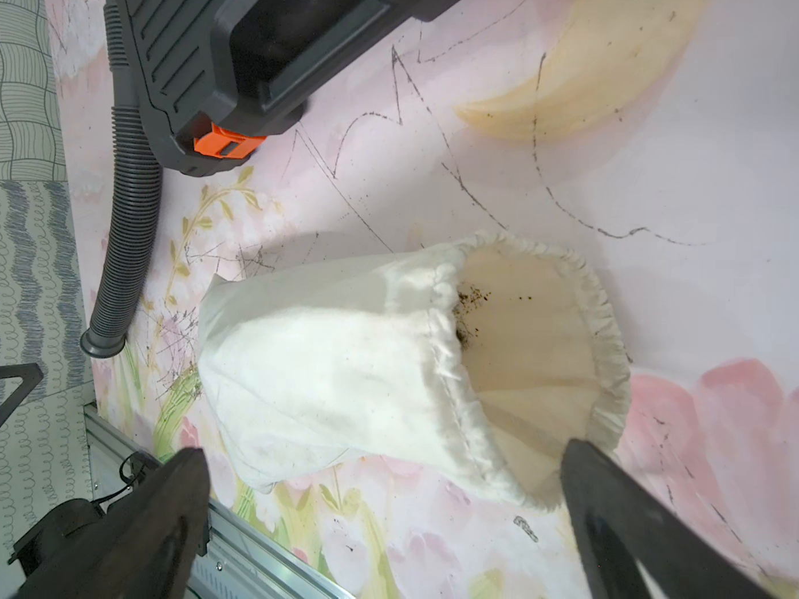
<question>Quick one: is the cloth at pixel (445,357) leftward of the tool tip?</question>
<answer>no</answer>
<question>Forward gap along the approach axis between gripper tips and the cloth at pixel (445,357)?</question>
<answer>~1.3 inches</answer>
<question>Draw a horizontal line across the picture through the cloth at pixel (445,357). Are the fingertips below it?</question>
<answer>yes</answer>
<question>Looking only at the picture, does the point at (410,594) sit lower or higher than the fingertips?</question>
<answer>lower</answer>
